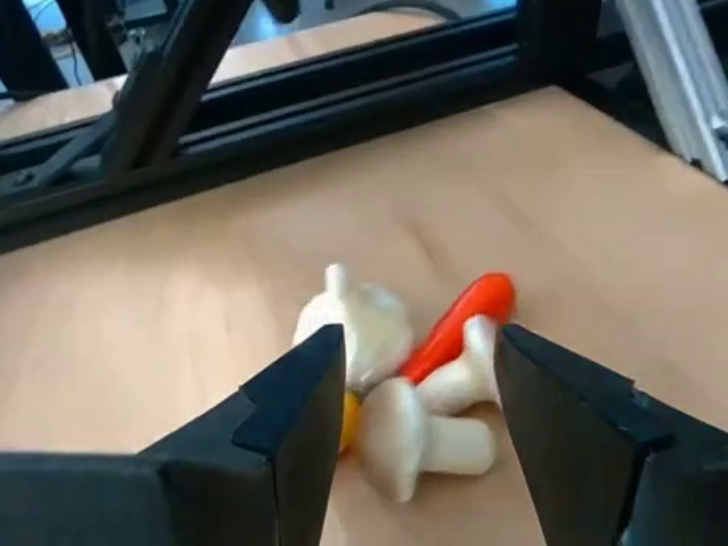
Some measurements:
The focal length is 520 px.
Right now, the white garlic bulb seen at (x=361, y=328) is 3.8 cm from the gripper tips.
